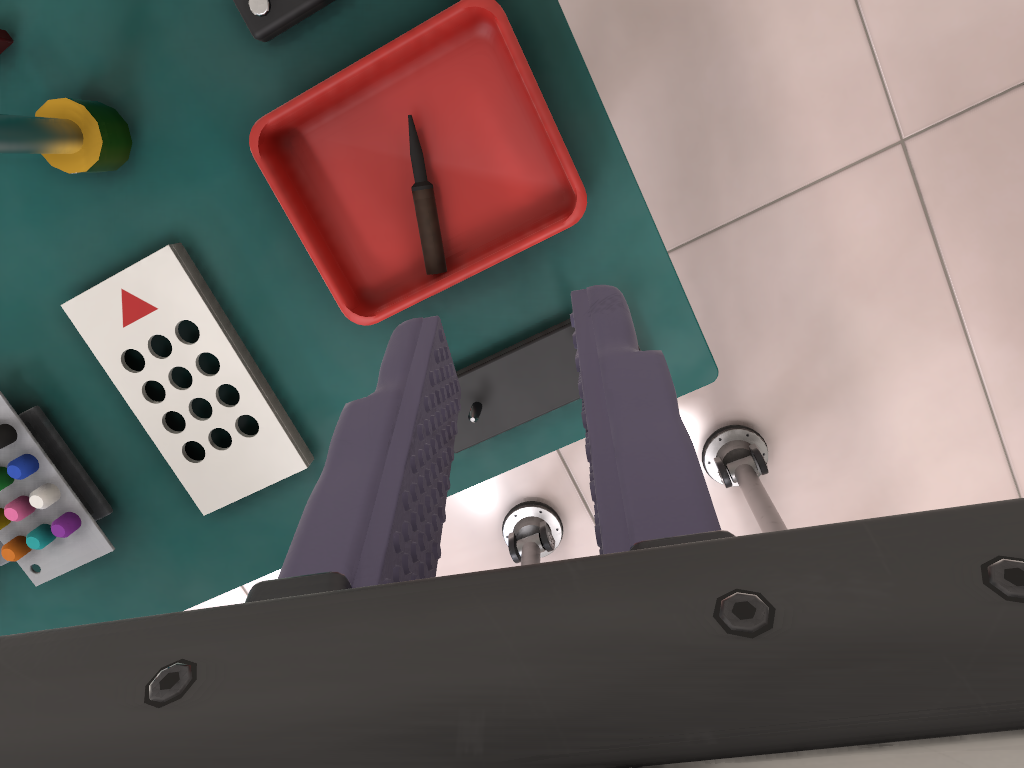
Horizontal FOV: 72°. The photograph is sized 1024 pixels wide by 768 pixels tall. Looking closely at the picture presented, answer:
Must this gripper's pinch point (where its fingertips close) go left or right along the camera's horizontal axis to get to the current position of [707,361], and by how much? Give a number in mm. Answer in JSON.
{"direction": "right", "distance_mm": 63}

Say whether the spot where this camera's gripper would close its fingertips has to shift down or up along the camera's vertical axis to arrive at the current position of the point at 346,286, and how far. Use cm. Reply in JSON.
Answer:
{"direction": "up", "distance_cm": 2.1}

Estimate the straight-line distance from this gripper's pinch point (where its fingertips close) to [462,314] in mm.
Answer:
81

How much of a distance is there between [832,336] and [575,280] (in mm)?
915

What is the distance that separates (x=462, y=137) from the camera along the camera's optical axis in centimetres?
21.0

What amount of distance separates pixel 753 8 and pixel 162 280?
912 millimetres

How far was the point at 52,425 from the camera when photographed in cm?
25.2

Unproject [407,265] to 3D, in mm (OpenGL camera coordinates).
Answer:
(-33, 37, -223)

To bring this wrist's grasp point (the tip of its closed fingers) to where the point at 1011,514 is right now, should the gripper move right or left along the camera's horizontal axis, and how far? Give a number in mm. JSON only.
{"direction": "right", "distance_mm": 42}

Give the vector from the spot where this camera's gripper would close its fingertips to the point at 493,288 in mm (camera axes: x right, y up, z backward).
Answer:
(-6, 22, -75)

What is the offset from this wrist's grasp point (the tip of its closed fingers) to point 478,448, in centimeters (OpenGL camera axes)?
(-1.2, -3.1, -9.2)

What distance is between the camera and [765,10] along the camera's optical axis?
0.903 m

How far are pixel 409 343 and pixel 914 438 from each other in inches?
44.00

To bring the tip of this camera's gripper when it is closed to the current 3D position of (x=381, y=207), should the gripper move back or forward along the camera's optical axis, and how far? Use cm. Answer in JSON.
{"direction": "forward", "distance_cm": 6.5}

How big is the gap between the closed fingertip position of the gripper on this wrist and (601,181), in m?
0.086

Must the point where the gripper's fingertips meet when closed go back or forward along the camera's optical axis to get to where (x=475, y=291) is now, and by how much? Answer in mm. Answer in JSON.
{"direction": "forward", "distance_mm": 75}

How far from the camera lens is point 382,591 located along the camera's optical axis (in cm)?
6.8

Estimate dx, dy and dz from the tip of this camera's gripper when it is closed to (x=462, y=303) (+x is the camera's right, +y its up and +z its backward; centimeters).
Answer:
(-1.6, 1.7, -7.7)

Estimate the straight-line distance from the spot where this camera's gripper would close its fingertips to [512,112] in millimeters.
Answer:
89

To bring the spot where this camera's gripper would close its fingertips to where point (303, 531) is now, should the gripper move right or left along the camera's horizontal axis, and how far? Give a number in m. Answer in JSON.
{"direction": "left", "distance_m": 0.029}
